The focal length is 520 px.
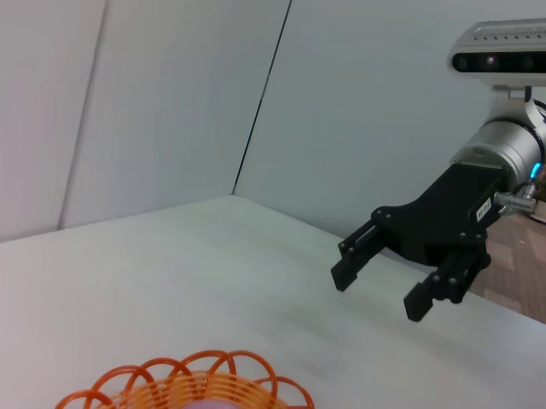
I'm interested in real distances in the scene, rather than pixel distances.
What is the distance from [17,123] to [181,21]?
241mm

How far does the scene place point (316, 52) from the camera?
85.1 centimetres

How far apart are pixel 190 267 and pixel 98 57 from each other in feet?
0.764

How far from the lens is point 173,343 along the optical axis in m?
0.414

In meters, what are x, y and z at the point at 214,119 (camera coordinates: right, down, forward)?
(-0.078, -0.129, 0.765)

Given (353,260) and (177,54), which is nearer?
(353,260)

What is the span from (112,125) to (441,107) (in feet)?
1.632

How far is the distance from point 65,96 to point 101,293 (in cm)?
18.9

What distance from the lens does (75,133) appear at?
1.711ft

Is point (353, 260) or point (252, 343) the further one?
point (252, 343)

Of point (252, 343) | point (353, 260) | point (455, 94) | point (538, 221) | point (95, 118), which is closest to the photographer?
point (353, 260)

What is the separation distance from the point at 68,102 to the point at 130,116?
0.098 metres

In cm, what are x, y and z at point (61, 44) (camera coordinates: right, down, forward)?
(-18.3, -14.5, 46.7)

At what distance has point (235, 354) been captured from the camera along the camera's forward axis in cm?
34.6

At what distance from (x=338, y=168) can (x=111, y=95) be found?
1.404 feet

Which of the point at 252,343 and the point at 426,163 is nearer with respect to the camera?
the point at 252,343

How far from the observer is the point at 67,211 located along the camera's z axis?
554mm

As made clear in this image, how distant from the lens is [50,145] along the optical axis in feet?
1.634

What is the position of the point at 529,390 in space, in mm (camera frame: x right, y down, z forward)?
(266, 187, 533)

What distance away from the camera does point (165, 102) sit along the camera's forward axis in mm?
638

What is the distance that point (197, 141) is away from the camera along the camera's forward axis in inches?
29.32

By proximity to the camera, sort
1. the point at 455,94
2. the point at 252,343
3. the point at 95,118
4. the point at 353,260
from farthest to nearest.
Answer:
the point at 455,94, the point at 95,118, the point at 252,343, the point at 353,260

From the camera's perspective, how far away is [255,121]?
35.36 inches
